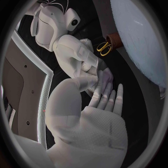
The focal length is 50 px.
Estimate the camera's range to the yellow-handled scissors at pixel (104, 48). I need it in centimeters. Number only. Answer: 24.5
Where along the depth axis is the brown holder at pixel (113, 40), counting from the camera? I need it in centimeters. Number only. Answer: 18.2
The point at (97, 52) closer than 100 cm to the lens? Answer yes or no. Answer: Yes.
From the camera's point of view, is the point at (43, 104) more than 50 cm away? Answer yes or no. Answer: Yes.
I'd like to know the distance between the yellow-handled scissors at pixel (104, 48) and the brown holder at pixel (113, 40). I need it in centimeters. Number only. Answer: 7.3
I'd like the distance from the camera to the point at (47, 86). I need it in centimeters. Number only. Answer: 112.6
